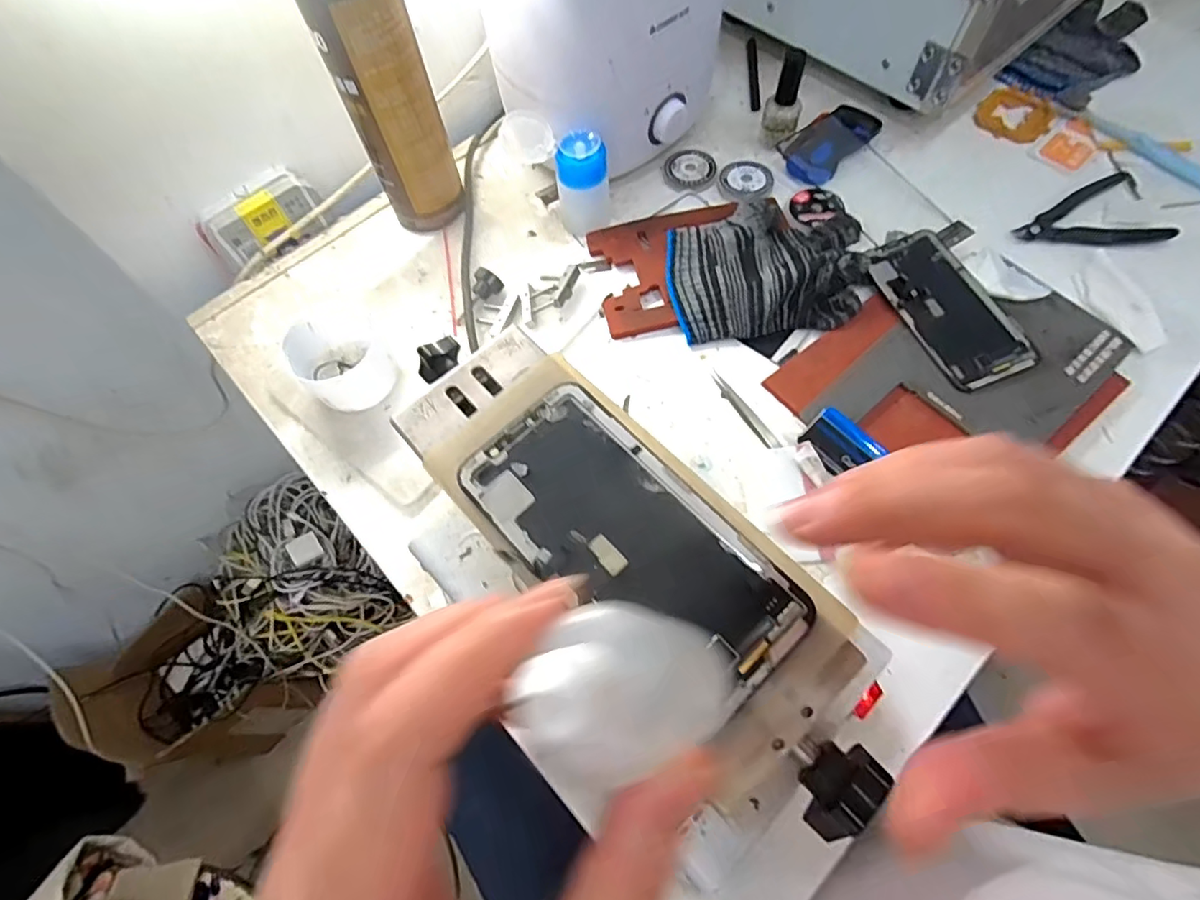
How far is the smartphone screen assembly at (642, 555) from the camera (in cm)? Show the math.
Edge pixels: (501, 430), (767, 676)
Real span ≈ 14.2 cm
Span in the image = sqrt((767 - 501)^2 + (676 - 430)^2) = 362 px
Focal length ≈ 560 px
Depth = focal length * real span / span in the image = 560 * 14.2 / 362 = 22.0 cm
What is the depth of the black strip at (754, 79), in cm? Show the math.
Edge pixels: (750, 37), (756, 112)
Real span ≈ 7.5 cm
Span in the image = sqrt((756 - 750)^2 + (112 - 37)^2) = 75 px
Depth = focal length * real span / span in the image = 560 * 7.5 / 75 = 56.0 cm
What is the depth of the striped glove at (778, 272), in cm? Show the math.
Edge pixels: (666, 272), (867, 272)
Real span ≈ 15.9 cm
Span in the image = 867 - 666 = 201 px
Depth = focal length * real span / span in the image = 560 * 15.9 / 201 = 44.3 cm
